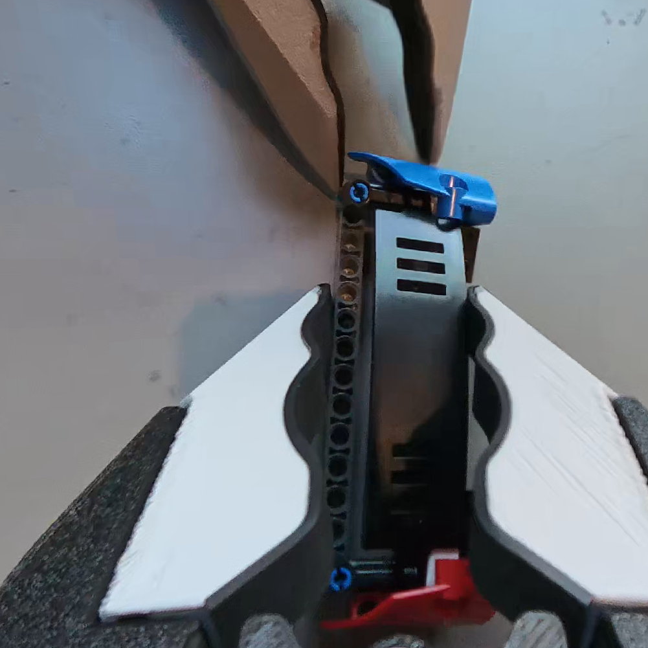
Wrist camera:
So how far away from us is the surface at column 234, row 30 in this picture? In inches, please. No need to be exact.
about 5 inches
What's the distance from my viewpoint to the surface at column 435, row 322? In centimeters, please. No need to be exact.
about 13 centimeters
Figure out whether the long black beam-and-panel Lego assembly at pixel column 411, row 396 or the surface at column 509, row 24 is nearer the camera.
the long black beam-and-panel Lego assembly at pixel column 411, row 396
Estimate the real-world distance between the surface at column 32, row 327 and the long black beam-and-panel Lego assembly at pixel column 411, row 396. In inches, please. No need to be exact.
about 4 inches
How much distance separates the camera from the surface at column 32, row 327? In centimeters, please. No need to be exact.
about 16 centimeters
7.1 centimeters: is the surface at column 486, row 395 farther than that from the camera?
yes
